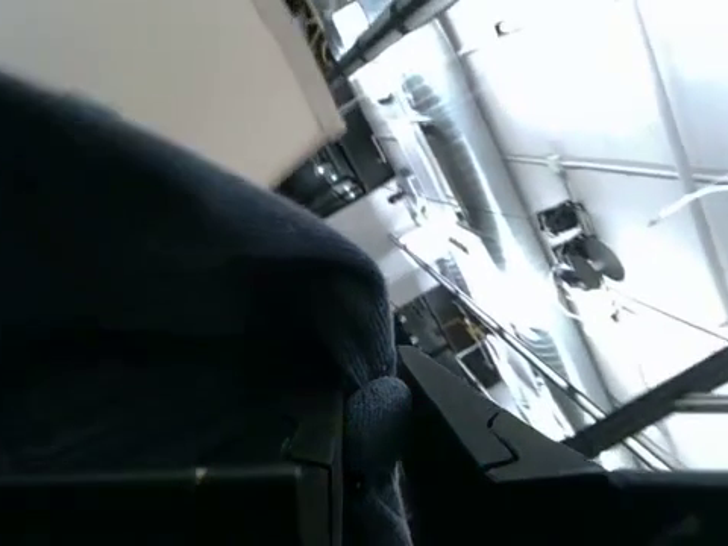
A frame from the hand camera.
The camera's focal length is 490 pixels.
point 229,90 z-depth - 1.1 feet
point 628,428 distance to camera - 2.2 feet
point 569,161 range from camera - 11.8 feet
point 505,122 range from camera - 13.1 feet
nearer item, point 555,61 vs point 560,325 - Point 555,61
